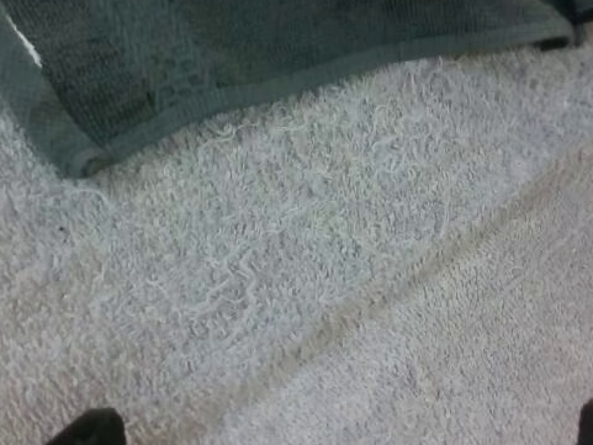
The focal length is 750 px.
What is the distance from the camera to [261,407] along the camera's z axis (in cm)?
25.0

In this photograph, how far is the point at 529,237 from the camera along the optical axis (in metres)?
0.300

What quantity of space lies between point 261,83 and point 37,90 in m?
0.074

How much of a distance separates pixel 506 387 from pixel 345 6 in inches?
6.20

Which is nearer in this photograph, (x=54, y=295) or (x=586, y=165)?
(x=54, y=295)

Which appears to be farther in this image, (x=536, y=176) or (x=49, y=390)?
(x=536, y=176)

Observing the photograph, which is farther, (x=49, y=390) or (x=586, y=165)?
(x=586, y=165)

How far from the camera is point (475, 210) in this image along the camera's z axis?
292 millimetres

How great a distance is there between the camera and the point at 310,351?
0.259 m

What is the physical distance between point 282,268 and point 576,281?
0.129m

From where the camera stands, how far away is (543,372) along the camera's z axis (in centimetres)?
29.4

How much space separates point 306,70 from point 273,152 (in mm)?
34

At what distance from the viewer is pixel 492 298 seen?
289 mm

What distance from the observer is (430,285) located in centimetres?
28.0

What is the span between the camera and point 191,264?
24.8cm

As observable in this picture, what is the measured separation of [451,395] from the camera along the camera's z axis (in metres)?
0.277

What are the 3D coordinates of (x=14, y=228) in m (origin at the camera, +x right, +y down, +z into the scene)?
(-0.084, 0.002, 0.230)

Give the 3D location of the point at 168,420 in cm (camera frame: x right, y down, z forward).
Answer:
(-4.0, 6.3, 23.9)

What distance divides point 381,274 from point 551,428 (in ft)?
0.310

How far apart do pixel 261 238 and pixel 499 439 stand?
120 millimetres

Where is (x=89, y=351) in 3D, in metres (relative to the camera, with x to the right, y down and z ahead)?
(-0.063, 0.040, 0.232)
